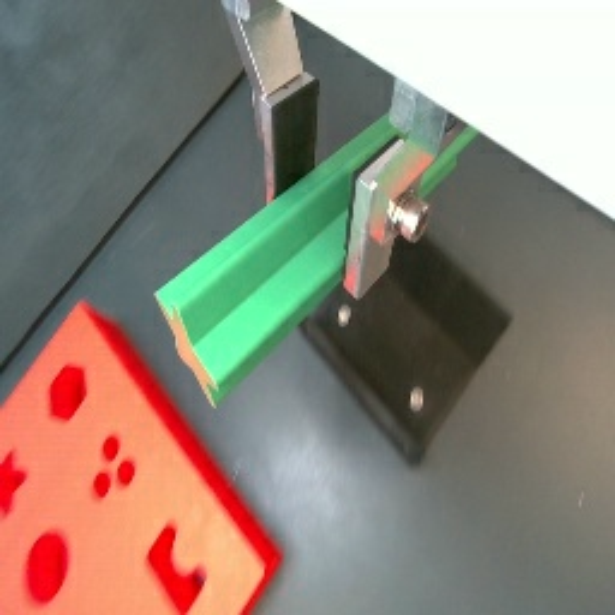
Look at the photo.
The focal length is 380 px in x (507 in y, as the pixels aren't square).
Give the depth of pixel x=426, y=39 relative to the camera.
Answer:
71 millimeters
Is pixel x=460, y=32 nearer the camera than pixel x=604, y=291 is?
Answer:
yes
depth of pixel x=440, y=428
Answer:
287 millimeters
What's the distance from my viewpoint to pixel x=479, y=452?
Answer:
277 millimeters
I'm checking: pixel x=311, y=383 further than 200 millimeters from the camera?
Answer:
yes
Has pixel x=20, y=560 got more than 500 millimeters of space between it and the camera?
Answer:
no
